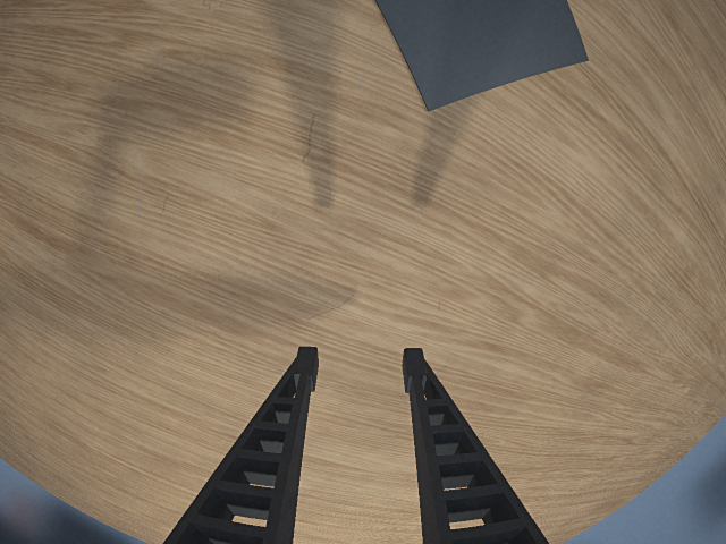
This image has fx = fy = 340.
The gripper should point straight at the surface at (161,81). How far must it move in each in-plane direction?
85 mm left, 104 mm up
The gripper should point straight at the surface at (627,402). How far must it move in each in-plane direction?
246 mm right, 130 mm down
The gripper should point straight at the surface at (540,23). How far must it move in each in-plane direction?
75 mm right, 129 mm up
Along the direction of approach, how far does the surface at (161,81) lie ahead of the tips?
43 mm
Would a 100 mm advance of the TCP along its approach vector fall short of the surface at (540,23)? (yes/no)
no
